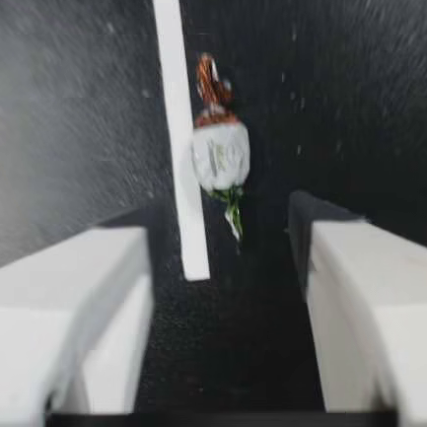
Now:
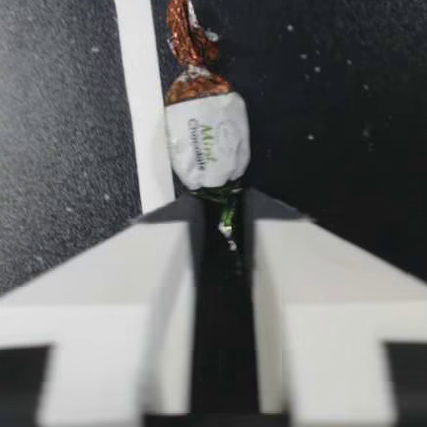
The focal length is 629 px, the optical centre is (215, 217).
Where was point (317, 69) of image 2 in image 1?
[302, 106]
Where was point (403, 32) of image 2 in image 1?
[362, 78]
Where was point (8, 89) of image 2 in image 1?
[83, 121]
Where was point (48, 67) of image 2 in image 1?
[112, 106]
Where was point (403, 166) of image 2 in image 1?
[367, 171]
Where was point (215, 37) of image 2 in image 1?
[230, 82]
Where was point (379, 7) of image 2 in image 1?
[344, 62]
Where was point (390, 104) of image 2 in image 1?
[355, 127]
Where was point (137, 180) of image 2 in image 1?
[174, 183]
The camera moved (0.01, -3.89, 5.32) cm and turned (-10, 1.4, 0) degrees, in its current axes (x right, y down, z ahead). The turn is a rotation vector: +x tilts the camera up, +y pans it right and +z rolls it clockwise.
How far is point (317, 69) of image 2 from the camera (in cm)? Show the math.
In image 1: (302, 106)
Lens distortion: small
With the camera's turn undone = (302, 106) rotated by (10, -1.4, 0) degrees = (290, -11)
Parallax in y = -11 - 69 = -80 px
Pixels from centre = -11 - 217 = -228 px
Depth = (focal length * move down - pixels from centre * move ahead) / parallax = (629 * (-3.89) - (-228) * 5.32) / (-80) = (-2446.81 - (-1212.96)) / (-80) = -1233.85 / (-80) = 15.4 cm
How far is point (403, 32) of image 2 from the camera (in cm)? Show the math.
In image 1: (362, 78)
Lens distortion: small
With the camera's turn undone = (362, 78) rotated by (10, -1.4, 0) degrees = (354, -42)
Parallax in y = -42 - 32 = -74 px
Pixels from centre = -42 - 217 = -259 px
Depth = (focal length * move down - pixels from centre * move ahead) / parallax = (629 * (-3.89) - (-259) * 5.32) / (-74) = (-2446.81 - (-1377.88)) / (-74) = -1068.93 / (-74) = 14.4 cm
